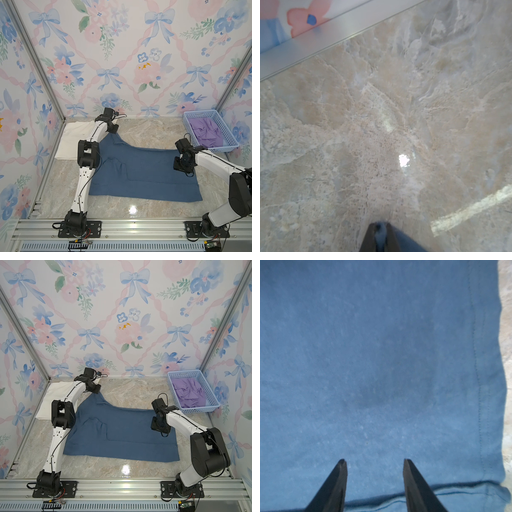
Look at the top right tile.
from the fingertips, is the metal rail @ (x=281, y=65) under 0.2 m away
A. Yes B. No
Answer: A. Yes
